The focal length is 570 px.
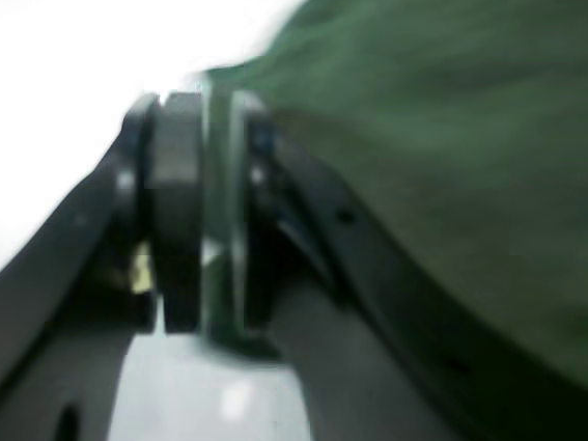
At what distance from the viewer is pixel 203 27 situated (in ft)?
0.528

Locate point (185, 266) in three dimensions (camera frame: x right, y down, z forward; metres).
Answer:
(-0.019, 0.008, 0.097)

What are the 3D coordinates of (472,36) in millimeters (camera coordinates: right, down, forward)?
(44, -46, 142)

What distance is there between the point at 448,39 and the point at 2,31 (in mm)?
139

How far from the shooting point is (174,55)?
0.163 m

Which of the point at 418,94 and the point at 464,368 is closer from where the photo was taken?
the point at 464,368

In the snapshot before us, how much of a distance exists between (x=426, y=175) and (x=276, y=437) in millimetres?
84

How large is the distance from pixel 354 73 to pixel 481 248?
0.051 metres

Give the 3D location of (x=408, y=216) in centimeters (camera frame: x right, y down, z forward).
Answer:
(2.7, -0.1, 13.9)

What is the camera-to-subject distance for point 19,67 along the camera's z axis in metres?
0.174

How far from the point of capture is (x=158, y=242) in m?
0.094

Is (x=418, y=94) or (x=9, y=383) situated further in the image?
(x=418, y=94)

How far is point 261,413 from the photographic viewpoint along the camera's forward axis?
164 mm

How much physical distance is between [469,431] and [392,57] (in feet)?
0.343

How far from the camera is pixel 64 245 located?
0.075 m

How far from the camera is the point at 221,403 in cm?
16.7

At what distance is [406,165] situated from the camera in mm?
138

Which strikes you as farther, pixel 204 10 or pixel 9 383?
pixel 204 10

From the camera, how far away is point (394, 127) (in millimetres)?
138

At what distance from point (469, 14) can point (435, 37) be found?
0.011 meters
